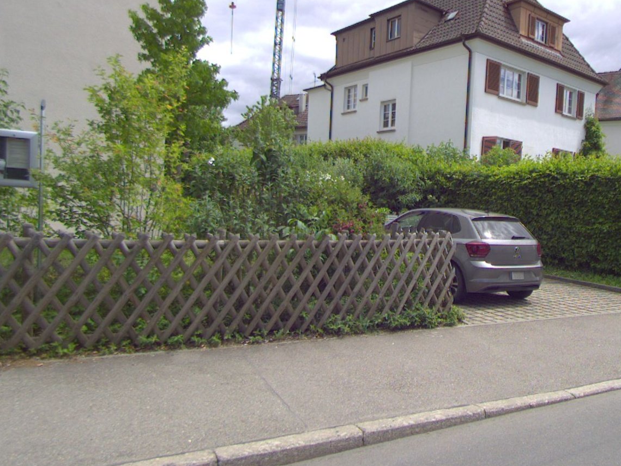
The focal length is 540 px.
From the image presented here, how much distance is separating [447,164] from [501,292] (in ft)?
24.0

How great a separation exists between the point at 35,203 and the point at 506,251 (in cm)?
620

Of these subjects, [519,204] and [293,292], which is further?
[519,204]

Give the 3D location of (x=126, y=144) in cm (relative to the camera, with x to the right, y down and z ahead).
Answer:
(-180, -84, 561)

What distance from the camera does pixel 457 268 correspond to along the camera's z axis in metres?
7.99

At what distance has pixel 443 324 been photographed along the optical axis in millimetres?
6462

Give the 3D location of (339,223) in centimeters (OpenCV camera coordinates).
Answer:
(38, -11, 661)

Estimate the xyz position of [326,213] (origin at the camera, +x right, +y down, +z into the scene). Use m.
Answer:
(0.22, -0.24, 6.98)

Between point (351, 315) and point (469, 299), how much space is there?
296 centimetres

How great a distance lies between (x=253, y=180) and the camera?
6885 millimetres

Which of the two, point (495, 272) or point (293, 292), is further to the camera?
point (495, 272)

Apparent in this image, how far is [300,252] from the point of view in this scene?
241 inches

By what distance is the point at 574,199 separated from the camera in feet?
38.9

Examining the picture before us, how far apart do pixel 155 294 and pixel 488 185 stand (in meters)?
10.1

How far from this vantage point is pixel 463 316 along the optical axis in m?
6.84

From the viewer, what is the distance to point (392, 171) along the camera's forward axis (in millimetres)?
15140

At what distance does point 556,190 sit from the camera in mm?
12289

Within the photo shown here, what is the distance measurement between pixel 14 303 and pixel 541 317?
6082 mm

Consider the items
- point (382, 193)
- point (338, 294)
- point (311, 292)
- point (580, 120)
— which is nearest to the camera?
point (311, 292)

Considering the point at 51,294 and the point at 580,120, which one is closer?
the point at 51,294

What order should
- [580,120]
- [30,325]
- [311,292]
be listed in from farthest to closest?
[580,120] → [311,292] → [30,325]

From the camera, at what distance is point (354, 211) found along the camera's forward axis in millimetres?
7238

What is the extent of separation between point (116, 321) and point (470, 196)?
11.5 metres
